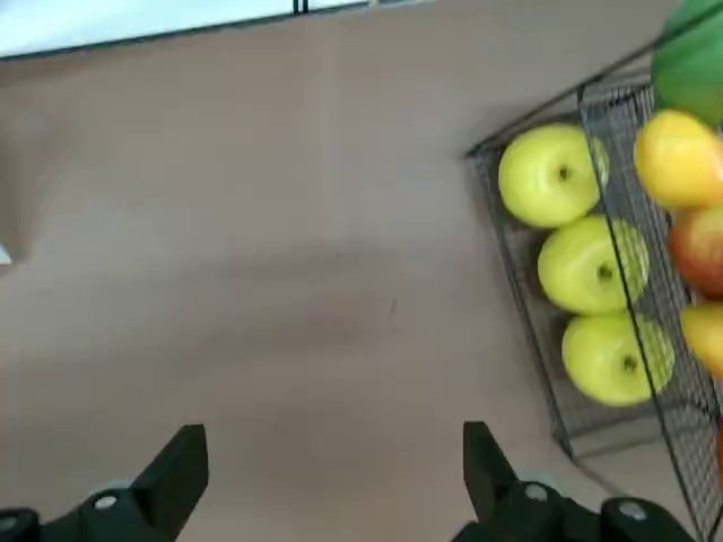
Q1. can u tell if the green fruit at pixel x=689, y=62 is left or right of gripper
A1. right

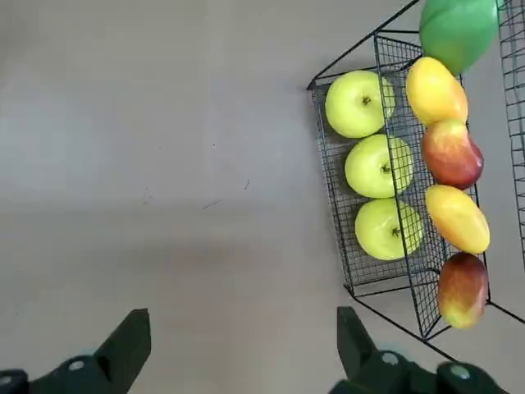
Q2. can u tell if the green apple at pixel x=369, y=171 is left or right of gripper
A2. right

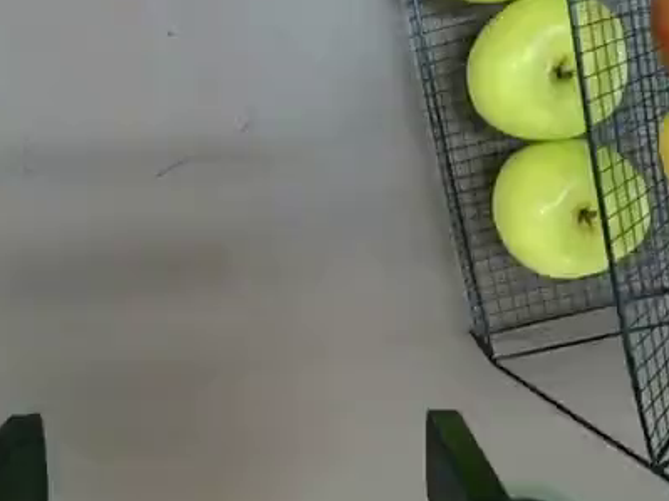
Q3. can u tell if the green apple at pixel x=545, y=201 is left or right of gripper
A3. right

